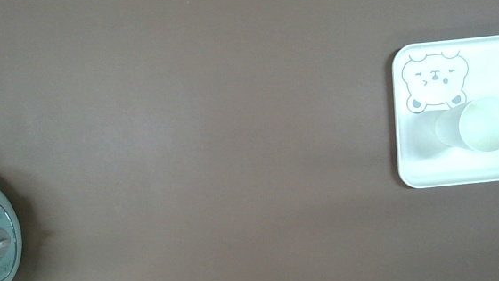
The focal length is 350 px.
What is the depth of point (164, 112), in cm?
54.6
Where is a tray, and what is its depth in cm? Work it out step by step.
Pixel: (474, 69)
Edges: (458, 40), (467, 183)
Apparent size = √((467 − 458)² + (183 − 40)²) = 143 px
True size ≈ 22.2 cm
Depth = focal length × true size / apparent size = 350 × 22.2 / 143 = 54.3 cm
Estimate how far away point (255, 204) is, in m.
0.557
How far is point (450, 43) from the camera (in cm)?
52.8
